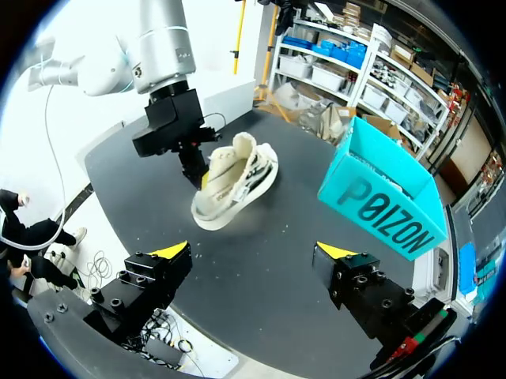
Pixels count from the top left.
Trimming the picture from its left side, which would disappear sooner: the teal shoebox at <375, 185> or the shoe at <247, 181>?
The shoe
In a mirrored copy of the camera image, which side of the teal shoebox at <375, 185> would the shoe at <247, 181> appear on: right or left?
Right
